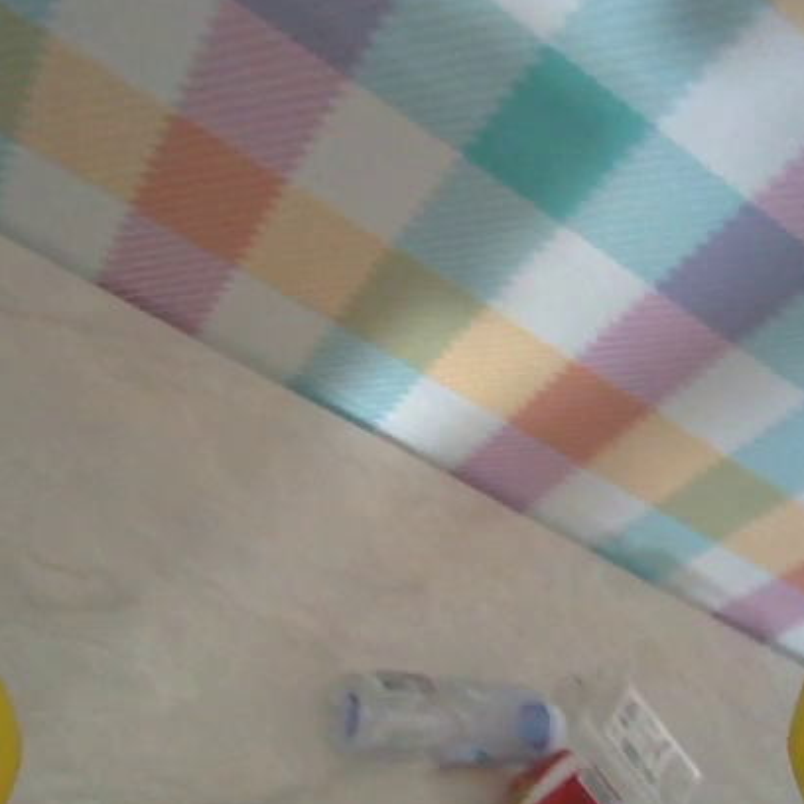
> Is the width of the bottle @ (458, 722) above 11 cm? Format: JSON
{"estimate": false}
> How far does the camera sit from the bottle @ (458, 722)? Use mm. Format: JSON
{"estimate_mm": 508}
